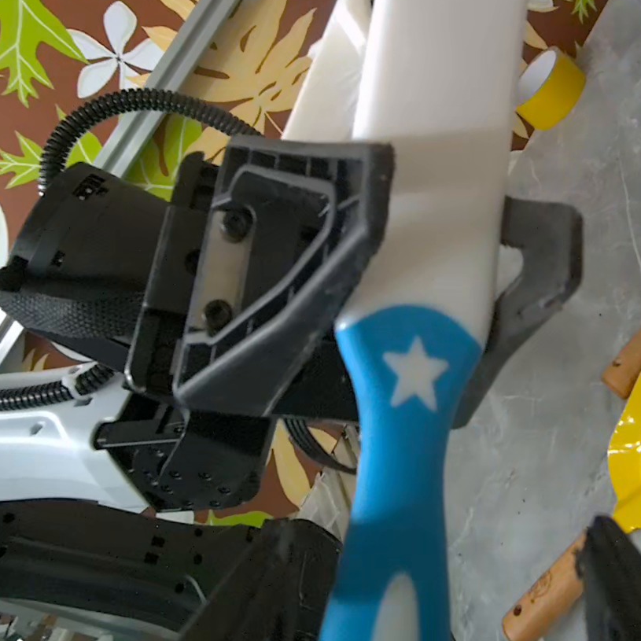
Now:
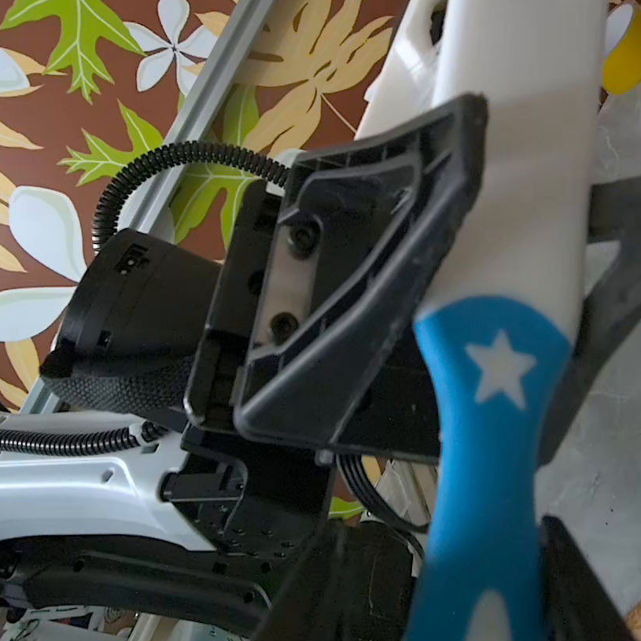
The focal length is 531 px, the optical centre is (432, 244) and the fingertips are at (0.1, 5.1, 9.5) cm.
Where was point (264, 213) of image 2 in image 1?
[202, 184]
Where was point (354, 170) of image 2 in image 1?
[281, 175]
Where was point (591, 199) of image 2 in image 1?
[502, 221]
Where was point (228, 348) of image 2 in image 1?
[167, 321]
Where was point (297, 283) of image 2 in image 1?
[232, 265]
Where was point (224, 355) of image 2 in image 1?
[163, 328]
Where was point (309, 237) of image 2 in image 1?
[242, 224]
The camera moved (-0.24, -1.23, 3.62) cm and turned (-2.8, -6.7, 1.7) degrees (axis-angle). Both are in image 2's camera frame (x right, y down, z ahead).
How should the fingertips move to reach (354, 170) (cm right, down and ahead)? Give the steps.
Same point in image 1: (281, 175)
Lens distortion: small, but non-square pixels can throw off triangulation
Depth ~ 11.4 cm
Right of the camera = (x - centre x) * depth / focal length = (354 - 432) * 11.4 / 531 = -1.7 cm
Down from the camera = (y - centre y) * depth / focal length = (170 - 244) * 11.4 / 531 = -1.6 cm
From the fingertips = (right, down, depth) - fingertips = (-1.7, -1.6, 11.4) - (0.1, 5.1, 9.5) = (-1.8, -6.7, 1.9) cm
Would the fingertips close on that exact spot? no
